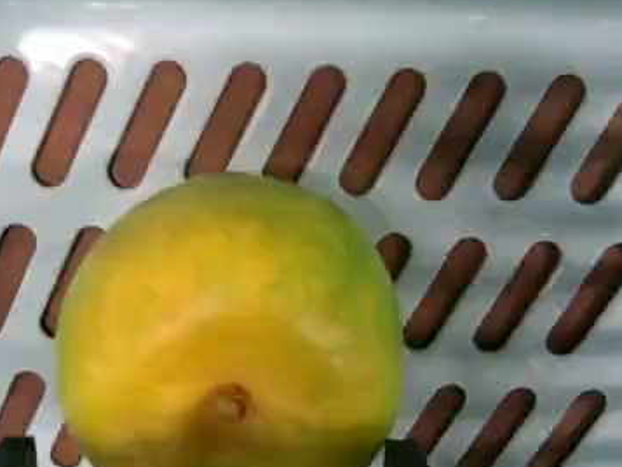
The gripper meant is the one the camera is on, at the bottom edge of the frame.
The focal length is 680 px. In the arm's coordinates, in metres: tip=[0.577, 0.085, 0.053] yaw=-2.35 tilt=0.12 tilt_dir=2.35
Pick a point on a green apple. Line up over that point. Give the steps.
Green apple: at (229, 351)
Spot straight below the gripper: (212, 457)
Error right in the picture ≈ 0.005 m
Error up in the picture ≈ 0.035 m
Picture right, in the arm's axes = (cos(yaw), sin(yaw)) = (cos(-2.35), sin(-2.35)) = (-0.703, -0.711)
Picture up, in the arm's axes = (-sin(yaw), cos(yaw)) = (0.711, -0.703)
Move = error right × picture right + error up × picture up = 0.005 × (-0.703, -0.711) + 0.035 × (0.711, -0.703) = (0.021, -0.028) m
New position = tip + move = (0.577, 0.085) + (0.021, -0.028) = (0.598, 0.057) m
Length of the move = √(0.021² + (-0.028)²) = 0.035 m
Lined up before the move (within 0.02 m)? 0.035 ≥ 0.02, so no
